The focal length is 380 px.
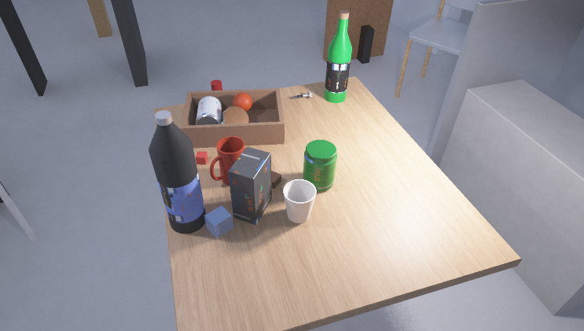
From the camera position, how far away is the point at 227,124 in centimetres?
110.6

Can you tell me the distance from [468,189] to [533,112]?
0.453 m

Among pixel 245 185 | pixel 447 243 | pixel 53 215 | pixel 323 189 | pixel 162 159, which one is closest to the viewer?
pixel 162 159

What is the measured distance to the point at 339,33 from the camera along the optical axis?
1195 millimetres

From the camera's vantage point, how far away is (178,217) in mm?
865

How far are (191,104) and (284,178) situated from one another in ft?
1.371

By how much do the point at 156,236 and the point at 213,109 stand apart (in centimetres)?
91.5

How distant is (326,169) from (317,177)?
0.033m

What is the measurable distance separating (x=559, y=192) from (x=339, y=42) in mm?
980

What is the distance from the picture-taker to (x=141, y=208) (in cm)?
193.5

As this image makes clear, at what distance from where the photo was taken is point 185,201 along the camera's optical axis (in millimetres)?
836

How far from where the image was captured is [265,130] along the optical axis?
1123 millimetres

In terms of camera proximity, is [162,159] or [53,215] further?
[53,215]

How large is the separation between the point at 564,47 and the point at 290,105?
1.375m

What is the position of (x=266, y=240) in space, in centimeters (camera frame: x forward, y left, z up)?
(89.7, 6.1, -17.6)

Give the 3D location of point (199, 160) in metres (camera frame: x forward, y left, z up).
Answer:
(1.078, 0.263, 0.013)

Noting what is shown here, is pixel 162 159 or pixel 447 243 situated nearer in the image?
pixel 162 159

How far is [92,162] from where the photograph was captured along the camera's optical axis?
2185 millimetres

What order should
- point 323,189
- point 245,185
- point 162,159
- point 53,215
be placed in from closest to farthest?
point 162,159 < point 245,185 < point 323,189 < point 53,215

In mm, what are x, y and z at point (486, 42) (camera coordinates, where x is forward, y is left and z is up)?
(1617, -808, 513)

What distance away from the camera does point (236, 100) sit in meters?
1.191

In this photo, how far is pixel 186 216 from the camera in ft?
2.844

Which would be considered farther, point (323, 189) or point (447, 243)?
point (323, 189)
